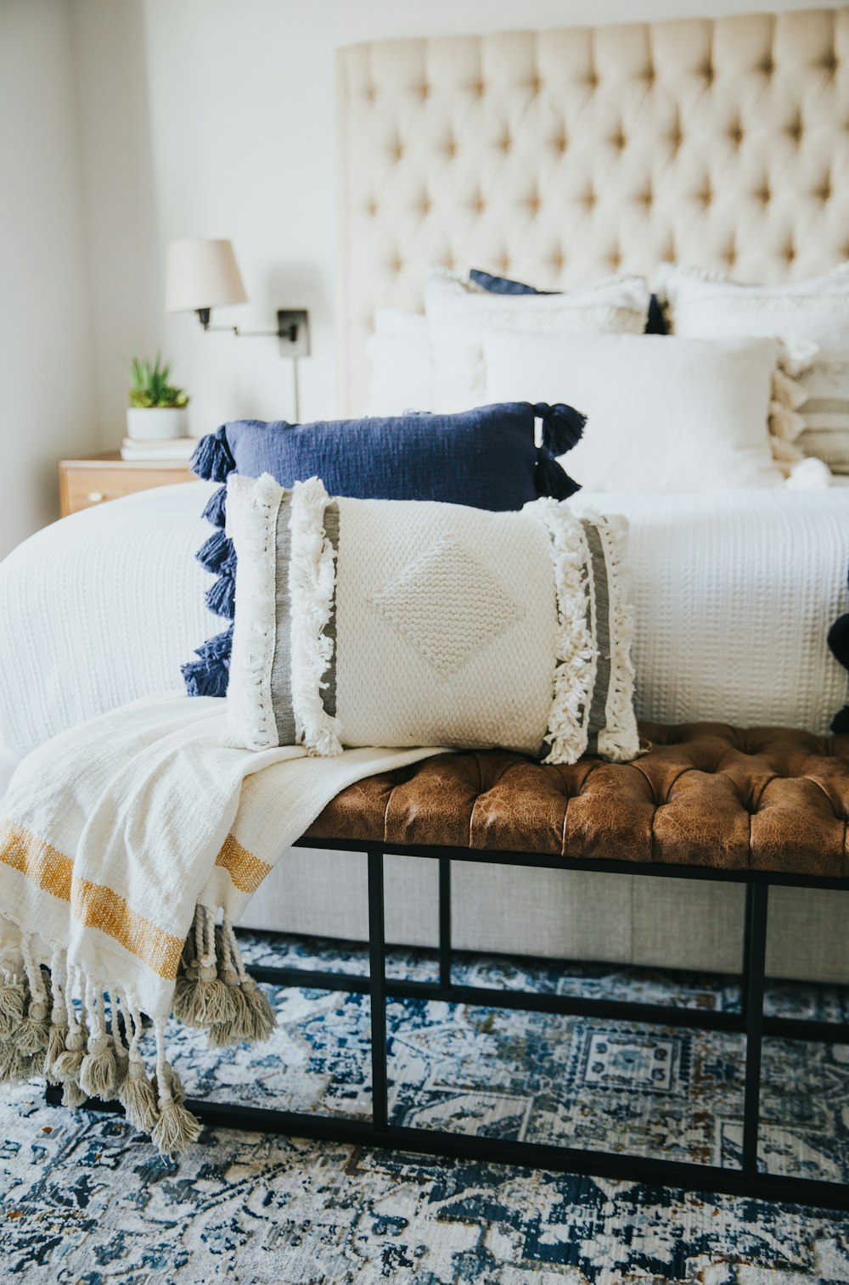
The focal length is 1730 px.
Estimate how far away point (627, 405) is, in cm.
311.9
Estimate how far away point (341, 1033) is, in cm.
250.2
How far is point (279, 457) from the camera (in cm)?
247.4
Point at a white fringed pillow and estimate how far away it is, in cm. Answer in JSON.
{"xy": [428, 625], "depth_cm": 223.5}
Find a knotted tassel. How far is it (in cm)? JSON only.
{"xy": [171, 1110], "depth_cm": 211.7}
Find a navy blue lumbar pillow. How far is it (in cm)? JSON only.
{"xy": [379, 472], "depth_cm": 246.7}
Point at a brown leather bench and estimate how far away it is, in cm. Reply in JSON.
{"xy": [587, 827], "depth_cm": 207.9}
